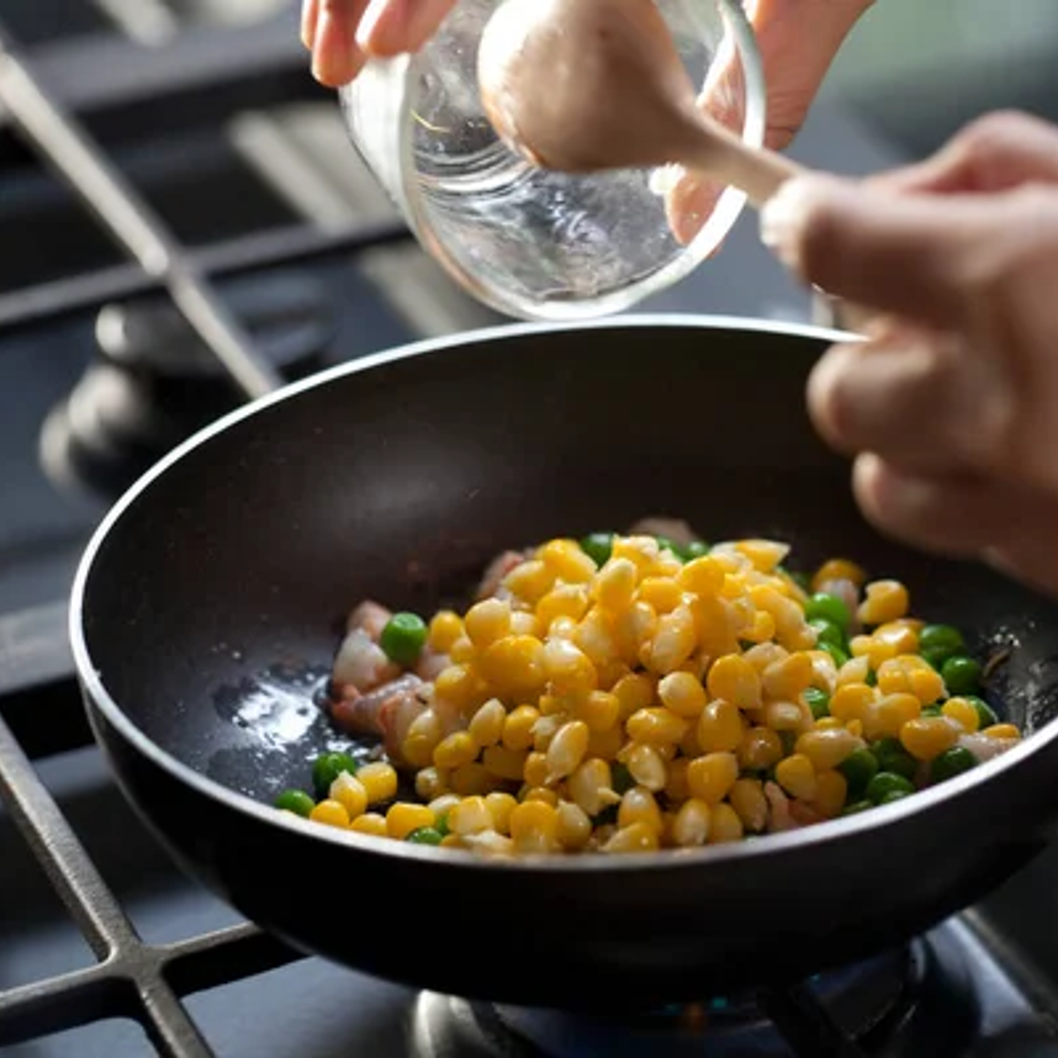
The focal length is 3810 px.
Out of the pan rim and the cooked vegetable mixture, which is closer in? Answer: the pan rim
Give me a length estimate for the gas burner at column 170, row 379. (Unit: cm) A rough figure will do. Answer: 9cm
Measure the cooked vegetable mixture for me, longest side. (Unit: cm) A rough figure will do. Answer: 15cm
